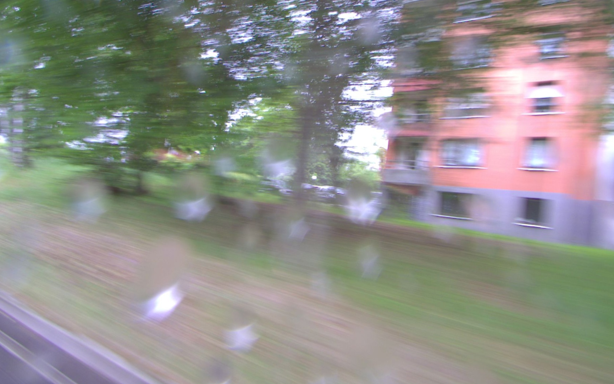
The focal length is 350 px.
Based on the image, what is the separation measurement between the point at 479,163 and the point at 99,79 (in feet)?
60.0

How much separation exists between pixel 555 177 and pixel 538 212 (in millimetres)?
1723

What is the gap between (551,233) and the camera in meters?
16.7

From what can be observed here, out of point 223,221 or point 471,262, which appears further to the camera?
point 223,221

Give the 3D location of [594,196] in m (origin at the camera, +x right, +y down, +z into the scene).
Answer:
(14.60, 0.20, 18.16)

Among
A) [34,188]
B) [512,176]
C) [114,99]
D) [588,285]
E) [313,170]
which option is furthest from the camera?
[512,176]

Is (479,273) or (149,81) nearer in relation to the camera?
(479,273)

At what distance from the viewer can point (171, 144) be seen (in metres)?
5.70

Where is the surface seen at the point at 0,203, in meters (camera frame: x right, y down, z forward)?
(-7.11, 0.26, 7.93)

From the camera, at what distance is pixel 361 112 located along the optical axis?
4.87 metres

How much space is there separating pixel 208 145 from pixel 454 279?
375 centimetres

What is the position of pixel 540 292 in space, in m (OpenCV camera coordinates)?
(2.72, 1.13, 4.16)

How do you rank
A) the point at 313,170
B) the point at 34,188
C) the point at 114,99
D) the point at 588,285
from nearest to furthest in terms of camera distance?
the point at 313,170, the point at 588,285, the point at 114,99, the point at 34,188

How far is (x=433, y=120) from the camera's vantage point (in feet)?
16.8

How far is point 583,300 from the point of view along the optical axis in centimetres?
384

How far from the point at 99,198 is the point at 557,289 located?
31.1 ft

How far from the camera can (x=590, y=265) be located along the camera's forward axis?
19.4 ft

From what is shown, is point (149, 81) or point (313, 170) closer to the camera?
point (313, 170)

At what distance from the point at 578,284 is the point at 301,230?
11.5 ft

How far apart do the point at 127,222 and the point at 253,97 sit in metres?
3.90

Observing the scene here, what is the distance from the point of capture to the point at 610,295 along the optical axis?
430 centimetres

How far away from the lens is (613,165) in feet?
57.7

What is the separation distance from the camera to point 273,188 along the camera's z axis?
25.7 meters
